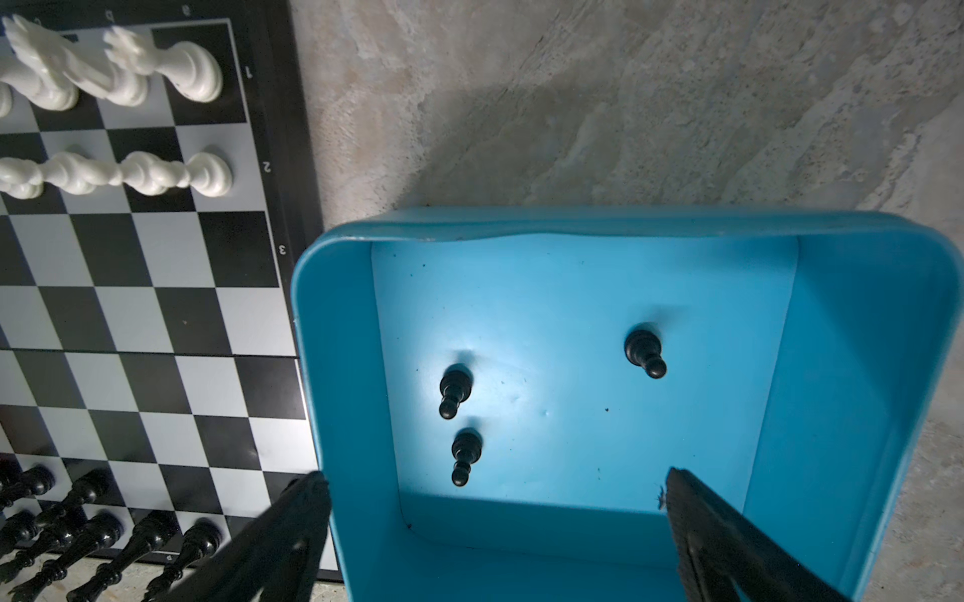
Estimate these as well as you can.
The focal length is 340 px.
Prompt: If the goal is clearance from the black pawn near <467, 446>, is the correct sideways move for the gripper right or left?
Response: right

Prompt: The small black plastic chessman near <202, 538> won't move. To reach it, does the blue tray near <798, 310> go up or down in the image?
Response: down

Prompt: To avoid the small black plastic chessman, does the gripper go right or left?
Response: right

Prompt: For the blue tray near <798, 310>, the stationary target, which direction must the small black plastic chessman be moved horizontally in the image?
Response: right

Prompt: Image-space vertical direction of the small black plastic chessman relative to the black pawn: up or down?
Response: down

